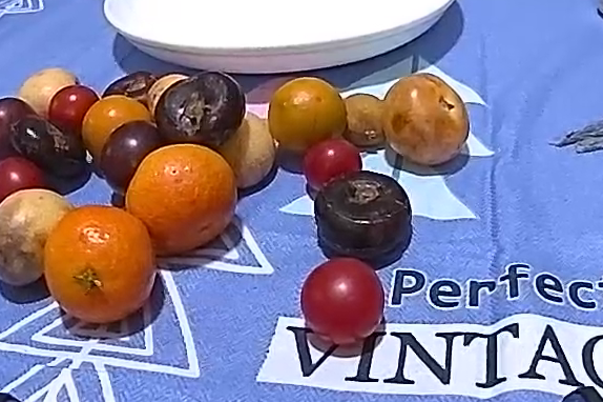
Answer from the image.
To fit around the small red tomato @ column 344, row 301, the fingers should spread 1.2 inches.
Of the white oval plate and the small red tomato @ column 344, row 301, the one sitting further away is the white oval plate.
